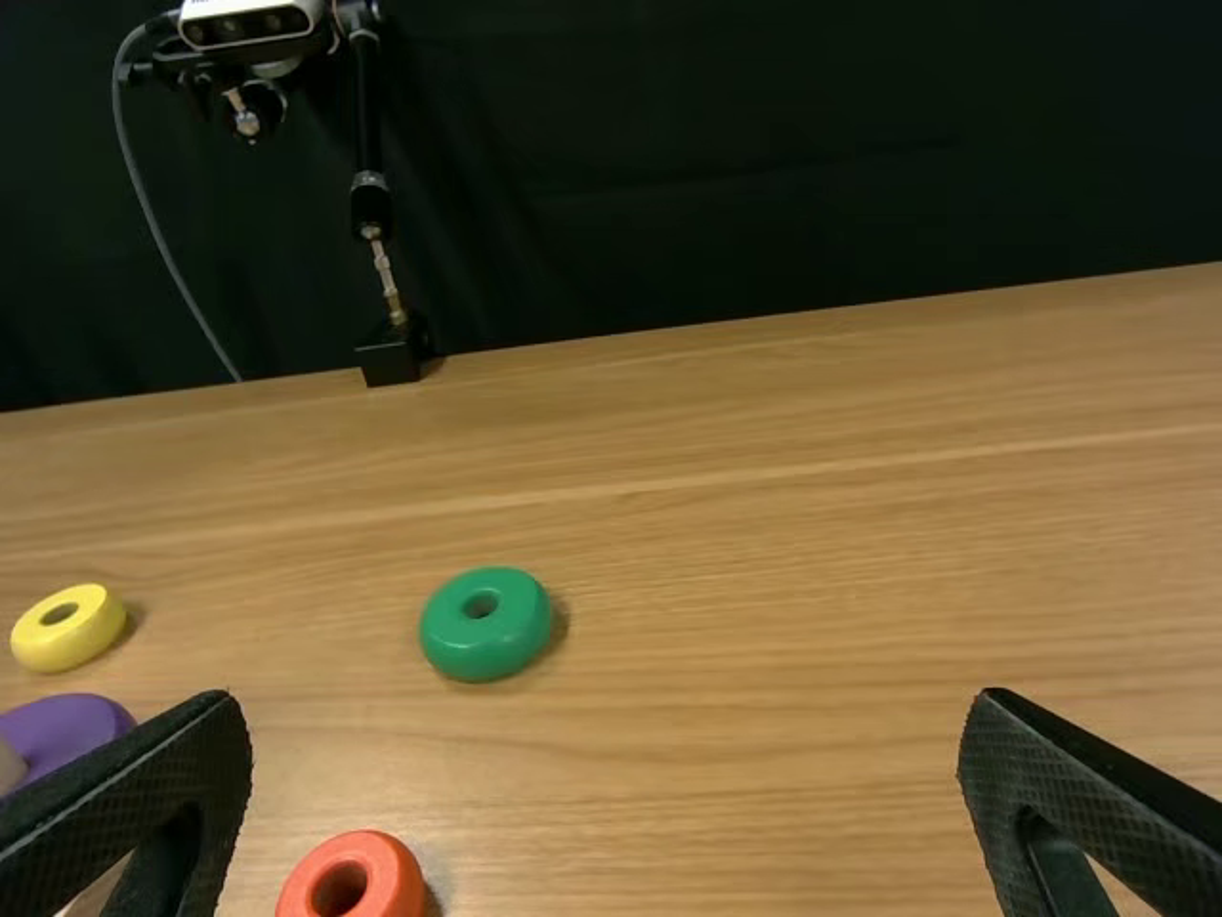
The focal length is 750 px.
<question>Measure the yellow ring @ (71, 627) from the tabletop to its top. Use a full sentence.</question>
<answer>In this pose, the height of the yellow ring @ (71, 627) is 21 mm.</answer>
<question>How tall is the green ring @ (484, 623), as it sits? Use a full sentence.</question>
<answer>The green ring @ (484, 623) stands 20 mm high.</answer>
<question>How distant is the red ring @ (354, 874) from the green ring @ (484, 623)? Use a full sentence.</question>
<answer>The red ring @ (354, 874) lies at a distance from the green ring @ (484, 623) of about 107 mm.</answer>
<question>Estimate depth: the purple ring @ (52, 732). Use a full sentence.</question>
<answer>The estimated depth of the purple ring @ (52, 732) from the camera is 268 mm.</answer>
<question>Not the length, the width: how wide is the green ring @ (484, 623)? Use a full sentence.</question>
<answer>The green ring @ (484, 623) has a width of 56 mm.</answer>
